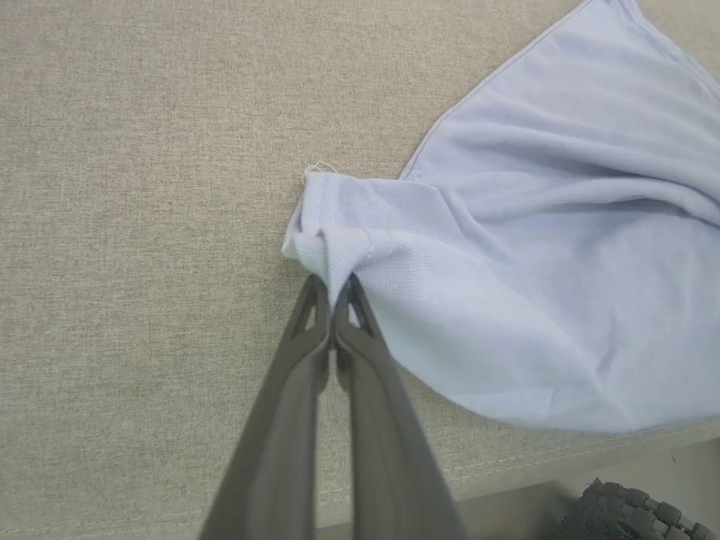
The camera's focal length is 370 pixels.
front-most of the dark ridged wheel at (634,513), the spot at pixel (190,103) = spot at pixel (190,103)
front-most of the spot at pixel (45,442), the spot at pixel (607,356) = spot at pixel (45,442)
the spot at pixel (55,197) camera distance (centimeters) = 15
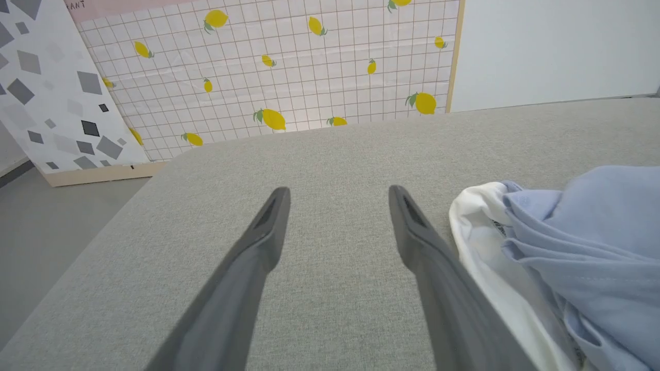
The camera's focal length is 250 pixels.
front-most of the spot at pixel (497,16), the garment at (577,248) = garment at (577,248)
front-most of the lemon-print grid at (309,78), the spot at pixel (177,181) = spot at pixel (177,181)
the spot at pixel (63,335) camera distance (centimeters) = 20
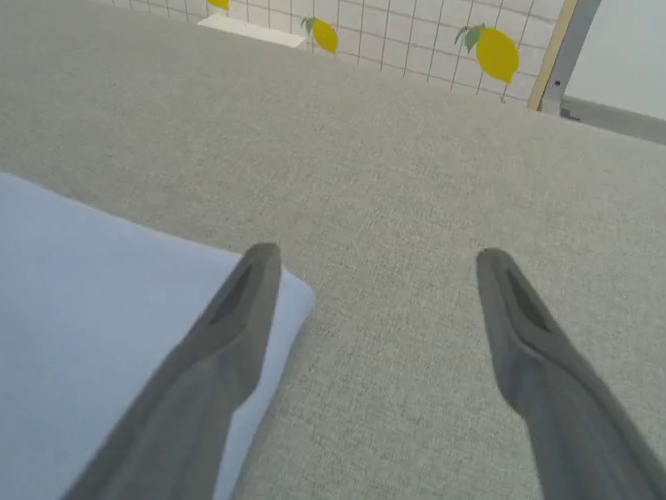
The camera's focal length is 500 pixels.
front-most of the spot at pixel (177,143), the spot at pixel (228,9) = spot at pixel (177,143)
front-most of the spot at pixel (447,115), the spot at pixel (609,295) = spot at pixel (609,295)
the spot at pixel (562,435) camera distance (centimeters) = 7
